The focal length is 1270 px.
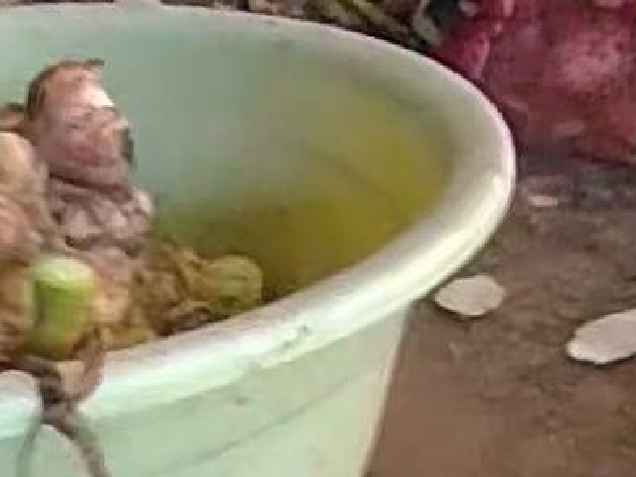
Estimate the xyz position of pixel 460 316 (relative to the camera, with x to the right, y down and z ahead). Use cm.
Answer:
(8.4, 4.6, 75.3)

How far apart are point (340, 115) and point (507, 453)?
197 mm

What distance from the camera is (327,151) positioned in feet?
2.264

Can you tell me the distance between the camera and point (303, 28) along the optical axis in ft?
2.277

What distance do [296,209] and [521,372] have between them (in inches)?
6.16

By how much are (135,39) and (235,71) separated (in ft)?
0.209

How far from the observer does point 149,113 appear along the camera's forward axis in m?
0.739

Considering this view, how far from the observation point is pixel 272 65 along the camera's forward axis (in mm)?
695

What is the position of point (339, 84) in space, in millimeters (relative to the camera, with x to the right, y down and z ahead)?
(11, -82, 674)

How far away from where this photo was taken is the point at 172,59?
2.357ft

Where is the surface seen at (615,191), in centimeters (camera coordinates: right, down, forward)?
(20.1, -3.2, 85.9)

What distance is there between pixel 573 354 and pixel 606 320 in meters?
0.037

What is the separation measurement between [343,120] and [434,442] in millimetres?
177

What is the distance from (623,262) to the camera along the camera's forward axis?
31.64 inches

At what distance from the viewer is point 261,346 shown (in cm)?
36.8

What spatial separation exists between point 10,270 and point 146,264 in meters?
0.115

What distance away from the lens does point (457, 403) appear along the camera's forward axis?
0.700 meters

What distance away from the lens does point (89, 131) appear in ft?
1.971
